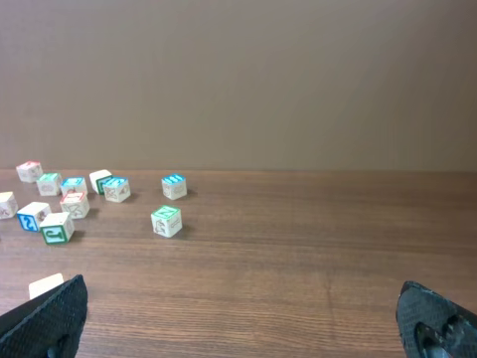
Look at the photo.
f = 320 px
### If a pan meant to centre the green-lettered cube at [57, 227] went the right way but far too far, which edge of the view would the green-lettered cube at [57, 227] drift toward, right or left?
right

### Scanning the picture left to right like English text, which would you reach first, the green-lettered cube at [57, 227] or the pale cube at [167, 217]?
the green-lettered cube

